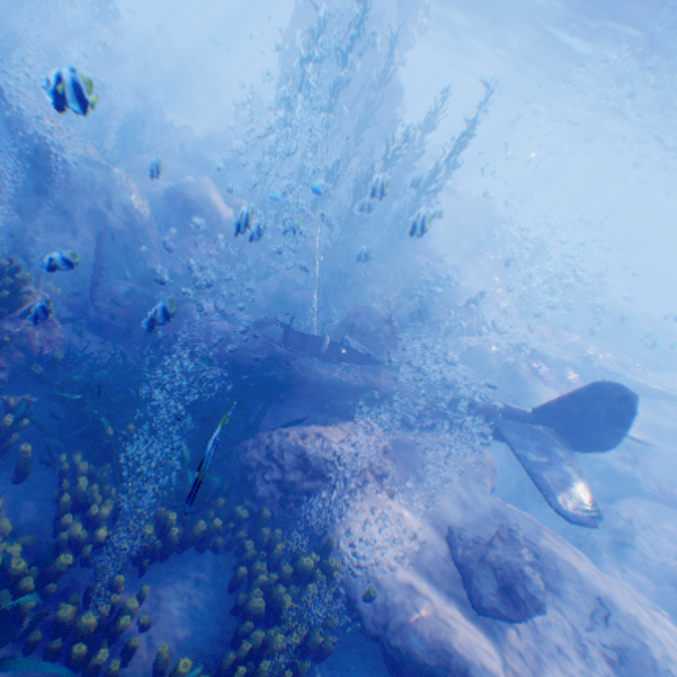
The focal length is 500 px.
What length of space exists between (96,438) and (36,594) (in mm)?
2489

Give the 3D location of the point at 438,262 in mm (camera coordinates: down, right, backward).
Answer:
(-3511, 4608, -23913)

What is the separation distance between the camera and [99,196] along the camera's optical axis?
11725 millimetres

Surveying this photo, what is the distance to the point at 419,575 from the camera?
23.4 ft

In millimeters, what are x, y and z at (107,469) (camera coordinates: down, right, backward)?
(1737, -3061, -6420)

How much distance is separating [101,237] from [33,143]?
17.8 ft

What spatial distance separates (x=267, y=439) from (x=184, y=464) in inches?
51.4

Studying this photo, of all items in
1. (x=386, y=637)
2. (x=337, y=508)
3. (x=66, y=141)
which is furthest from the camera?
(x=66, y=141)

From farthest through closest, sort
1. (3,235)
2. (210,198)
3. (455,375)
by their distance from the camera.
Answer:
(455,375), (210,198), (3,235)

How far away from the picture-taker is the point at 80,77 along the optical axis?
4.95 metres

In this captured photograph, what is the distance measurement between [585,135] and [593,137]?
5.14 ft

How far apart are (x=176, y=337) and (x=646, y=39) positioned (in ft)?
74.8

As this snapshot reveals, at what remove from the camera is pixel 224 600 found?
6152 mm

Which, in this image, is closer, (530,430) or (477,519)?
(477,519)

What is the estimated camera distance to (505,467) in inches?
775

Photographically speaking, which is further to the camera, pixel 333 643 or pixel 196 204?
pixel 196 204

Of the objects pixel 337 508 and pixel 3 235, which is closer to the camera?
pixel 337 508

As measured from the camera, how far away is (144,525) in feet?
19.0

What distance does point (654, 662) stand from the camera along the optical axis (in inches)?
315

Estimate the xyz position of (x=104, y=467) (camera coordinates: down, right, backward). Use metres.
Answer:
(1.72, -3.12, -6.45)

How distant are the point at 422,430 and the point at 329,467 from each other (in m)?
3.46

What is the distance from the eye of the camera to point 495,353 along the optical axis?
19399mm

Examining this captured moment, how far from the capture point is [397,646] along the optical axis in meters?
6.21
